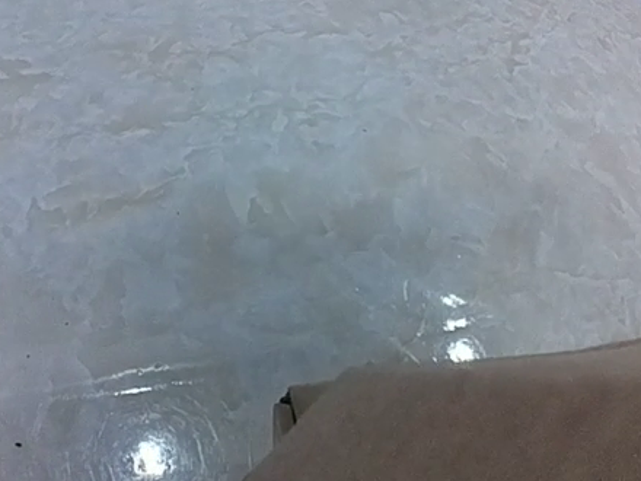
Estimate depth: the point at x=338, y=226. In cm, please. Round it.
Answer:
It's about 25 cm away.
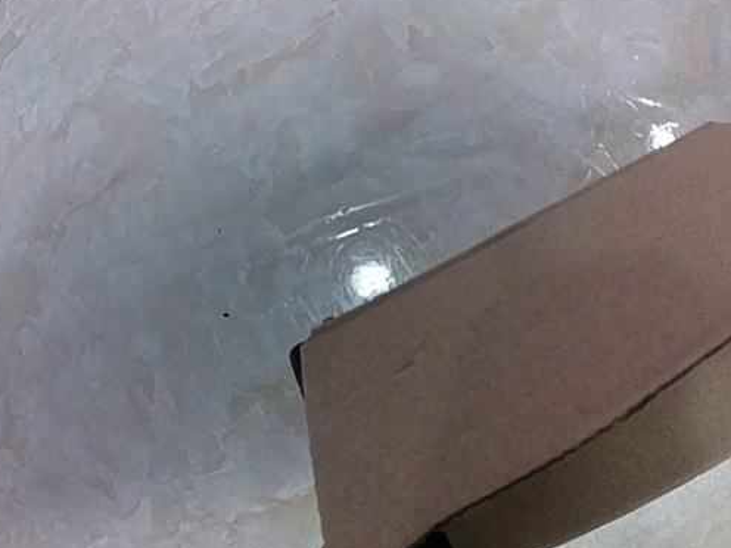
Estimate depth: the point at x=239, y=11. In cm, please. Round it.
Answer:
It's about 24 cm away.
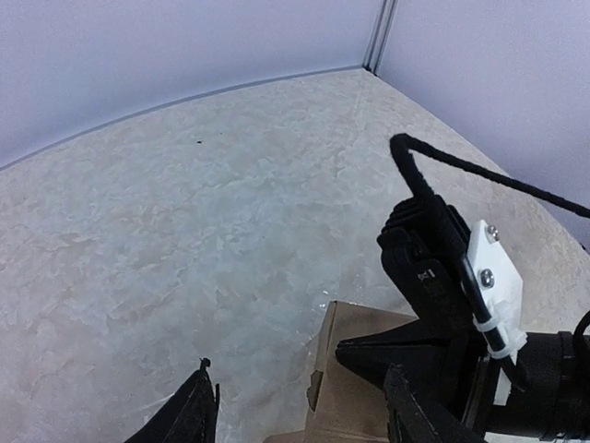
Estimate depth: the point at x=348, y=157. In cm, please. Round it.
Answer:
It's about 46 cm away.
